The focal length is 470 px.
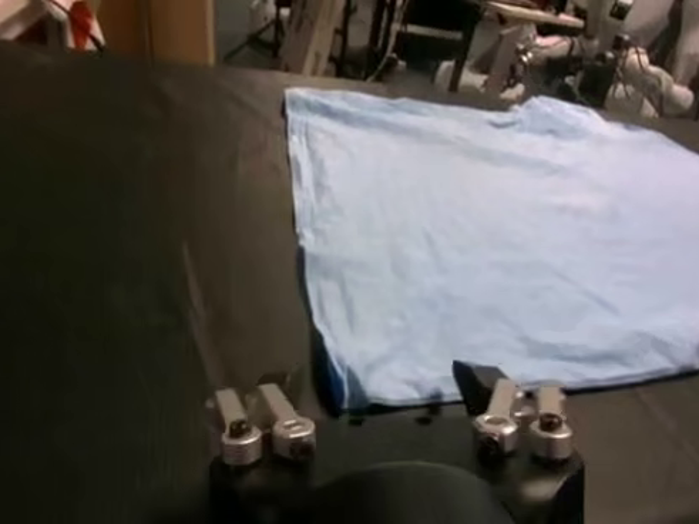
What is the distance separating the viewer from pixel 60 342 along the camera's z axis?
0.767 ft

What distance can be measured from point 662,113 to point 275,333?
198.3cm

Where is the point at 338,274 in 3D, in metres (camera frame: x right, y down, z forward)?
(-0.007, 0.008, 0.306)

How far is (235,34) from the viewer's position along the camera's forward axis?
3590 mm

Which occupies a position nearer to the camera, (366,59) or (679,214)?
(679,214)

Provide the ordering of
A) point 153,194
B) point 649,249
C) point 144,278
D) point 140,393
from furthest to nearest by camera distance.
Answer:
point 649,249 > point 153,194 > point 144,278 > point 140,393

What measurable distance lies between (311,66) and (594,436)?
2534 mm

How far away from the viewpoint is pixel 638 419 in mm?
253

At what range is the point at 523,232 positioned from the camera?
38.4 centimetres

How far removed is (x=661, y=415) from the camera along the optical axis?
0.847 ft

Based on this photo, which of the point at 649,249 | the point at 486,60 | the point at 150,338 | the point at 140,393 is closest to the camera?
the point at 140,393

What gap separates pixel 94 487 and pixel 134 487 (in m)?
0.015

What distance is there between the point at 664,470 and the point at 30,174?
1.431 ft

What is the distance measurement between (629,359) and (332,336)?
185 millimetres

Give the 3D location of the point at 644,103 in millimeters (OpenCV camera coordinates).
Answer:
(1156, -621, 1787)

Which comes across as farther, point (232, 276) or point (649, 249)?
point (649, 249)

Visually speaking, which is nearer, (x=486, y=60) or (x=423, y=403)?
(x=423, y=403)

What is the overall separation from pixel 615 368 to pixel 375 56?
2.191 metres

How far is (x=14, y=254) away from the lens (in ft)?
0.902

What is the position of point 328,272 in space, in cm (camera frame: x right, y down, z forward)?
(-1.4, 0.7, 30.5)

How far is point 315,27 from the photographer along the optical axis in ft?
7.744

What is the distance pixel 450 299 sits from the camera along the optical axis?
0.304 meters

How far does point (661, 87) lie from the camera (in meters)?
1.578
